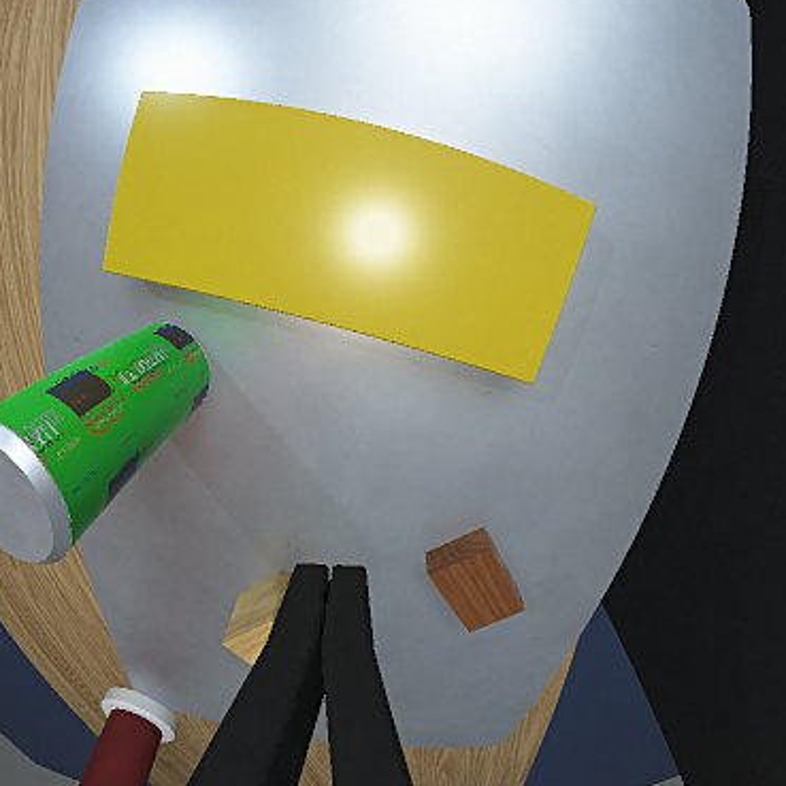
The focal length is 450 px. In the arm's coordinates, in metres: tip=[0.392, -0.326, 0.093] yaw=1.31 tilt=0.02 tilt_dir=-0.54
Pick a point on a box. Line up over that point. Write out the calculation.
Box: at (346, 226)
Going straight down, the gripper lands at: (362, 384)
Error right in the picture ≈ -0.006 m
Error up in the picture ≈ 0.078 m
Picture right, in the arm's axes = (cos(yaw), sin(yaw)) = (cos(1.31), sin(1.31)) = (0.258, 0.966)
Picture up, in the arm's axes = (-sin(yaw), cos(yaw)) = (-0.966, 0.258)
Move = error right · picture right + error up · picture up = -0.006 · (0.258, 0.966) + 0.078 · (-0.966, 0.258) = (-0.077, 0.014) m
Target = tip + move = (0.392, -0.326) + (-0.077, 0.014) = (0.315, -0.312) m
Length of the move = √((-0.077)² + 0.014²) = 0.078 m
Already lined up (within 0.02 m)? 0.078 ≥ 0.02, so no
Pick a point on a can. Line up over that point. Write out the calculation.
Can: at (77, 439)
Going straight down, the gripper lands at: (362, 384)
Error right in the picture ≈ -0.083 m
Error up in the picture ≈ 0.020 m, after correcting for the viewing angle (in raw pixels, the point is below the landing spot)
Picture right, in the arm's axes = (cos(yaw), sin(yaw)) = (cos(1.31), sin(1.31)) = (0.258, 0.966)
Picture up, in the arm's axes = (-sin(yaw), cos(yaw)) = (-0.966, 0.258)
Move = error right · picture right + error up · picture up = -0.083 · (0.258, 0.966) + 0.020 · (-0.966, 0.258) = (-0.041, -0.075) m
Target = tip + move = (0.392, -0.326) + (-0.041, -0.075) = (0.351, -0.401) m
Length of the move = √((-0.041)² + (-0.075)²) = 0.085 m
Already lined up (within 0.02 m)? 0.085 ≥ 0.02, so no
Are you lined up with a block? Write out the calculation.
Block: at (473, 580)
Going straight down, the gripper lands at: (362, 384)
Error right in the picture ≈ 0.066 m
Error up in the picture ≈ -0.113 m
Picture right, in the arm's axes = (cos(yaw), sin(yaw)) = (cos(1.31), sin(1.31)) = (0.258, 0.966)
Picture up, in the arm's axes = (-sin(yaw), cos(yaw)) = (-0.966, 0.258)
Move = error right · picture right + error up · picture up = 0.066 · (0.258, 0.966) + (-0.113) · (-0.966, 0.258) = (0.126, 0.035) m
Target = tip + move = (0.392, -0.326) + (0.126, 0.035) = (0.518, -0.291) m
Length of the move = √(0.126² + 0.035²) = 0.131 m
Lined up (within 0.02 m)? 0.131 ≥ 0.02, so no
